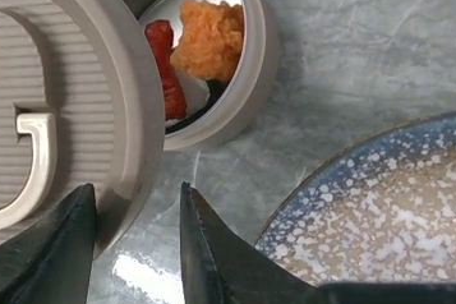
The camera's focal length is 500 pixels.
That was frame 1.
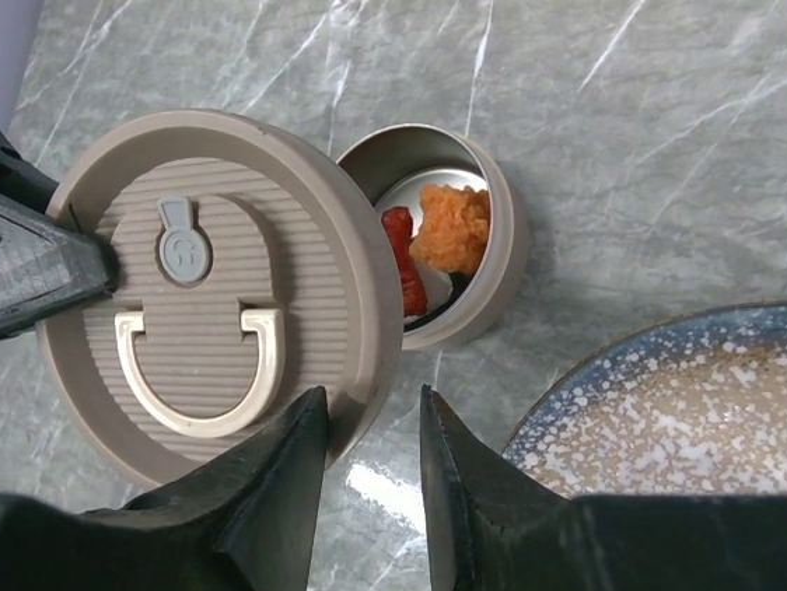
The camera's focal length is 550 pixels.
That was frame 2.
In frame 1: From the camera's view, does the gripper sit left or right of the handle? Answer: right
